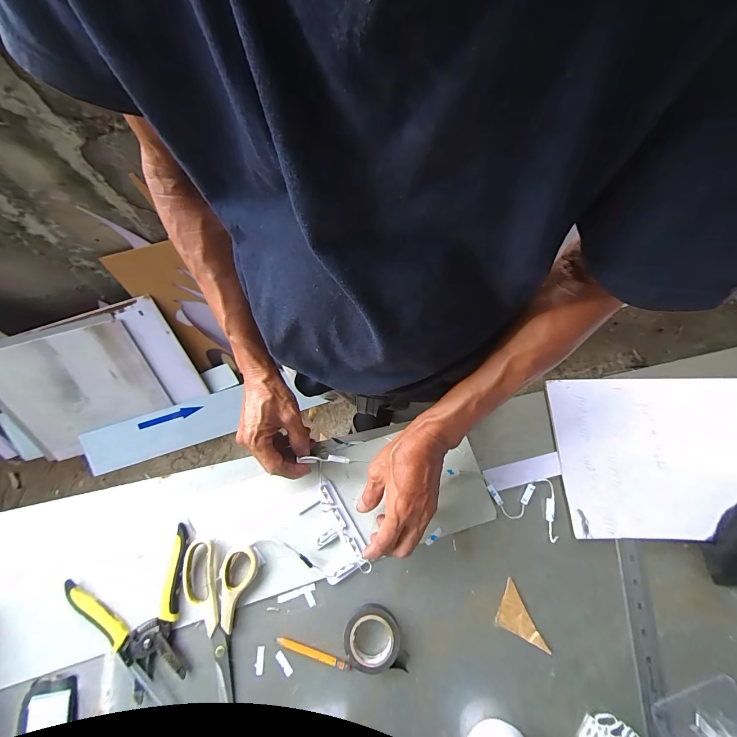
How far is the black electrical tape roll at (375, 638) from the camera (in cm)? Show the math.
Opposite edges: (375, 603), (375, 674)
Physical size parallel to the image plane ~ 8.0 cm
Apparent size = 674 - 603 = 71 px
Focal length ~ 350 px
Depth = focal length * physical size / apparent size = 350 * 8.0 / 71 = 39.4 cm
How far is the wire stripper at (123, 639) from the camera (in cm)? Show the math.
Opposite edges: (179, 523), (179, 702)
Physical size parallel to the image plane ~ 20.7 cm
Apparent size = 702 - 523 = 179 px
Depth = focal length * physical size / apparent size = 350 * 20.7 / 179 = 40.5 cm
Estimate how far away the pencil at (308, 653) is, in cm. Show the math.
Opposite edges: (276, 640), (350, 667)
Physical size parallel to the image plane ~ 9.0 cm
Apparent size = sqrt((350 - 276)**2 + (667 - 640)**2) = 79 px
Depth = focal length * physical size / apparent size = 350 * 9.0 / 79 = 39.9 cm
